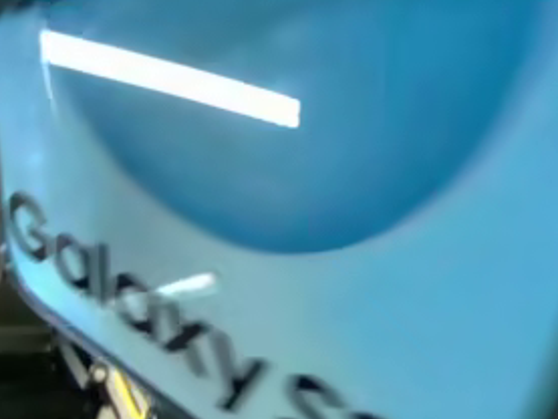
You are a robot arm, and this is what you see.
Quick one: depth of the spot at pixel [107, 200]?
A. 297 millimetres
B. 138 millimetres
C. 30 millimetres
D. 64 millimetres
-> D.
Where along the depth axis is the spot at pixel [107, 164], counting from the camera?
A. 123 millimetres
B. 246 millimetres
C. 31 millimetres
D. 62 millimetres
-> D.
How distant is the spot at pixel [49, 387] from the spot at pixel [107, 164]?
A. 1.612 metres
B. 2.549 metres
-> B.
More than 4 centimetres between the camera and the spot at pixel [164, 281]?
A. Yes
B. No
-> A.
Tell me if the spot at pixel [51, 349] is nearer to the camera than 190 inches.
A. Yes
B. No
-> A.
